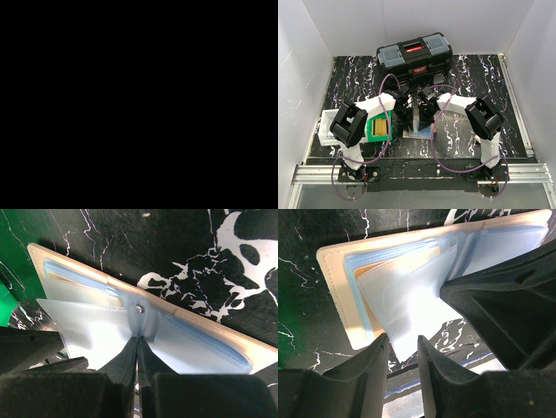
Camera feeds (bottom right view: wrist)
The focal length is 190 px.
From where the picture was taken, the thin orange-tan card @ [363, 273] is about 109 millimetres away.
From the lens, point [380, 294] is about 125 millimetres away.
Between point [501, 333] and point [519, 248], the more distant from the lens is point [519, 248].
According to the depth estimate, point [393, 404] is 407 millimetres from the camera.
